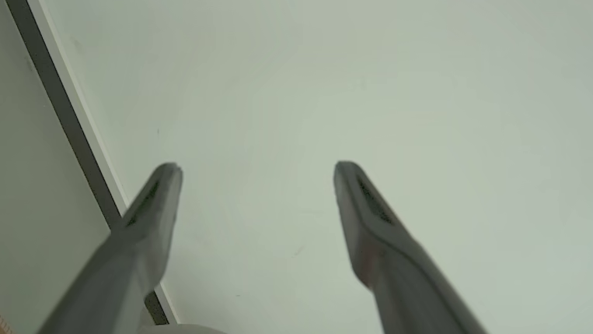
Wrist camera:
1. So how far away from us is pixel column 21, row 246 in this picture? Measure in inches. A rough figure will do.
approx. 23 in
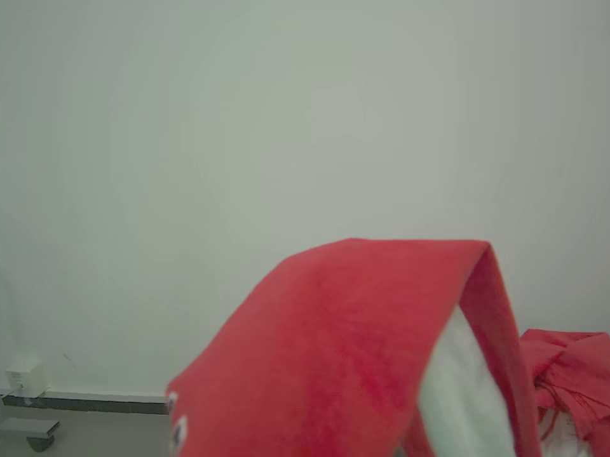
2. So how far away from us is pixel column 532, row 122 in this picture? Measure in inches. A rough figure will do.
approx. 22 in
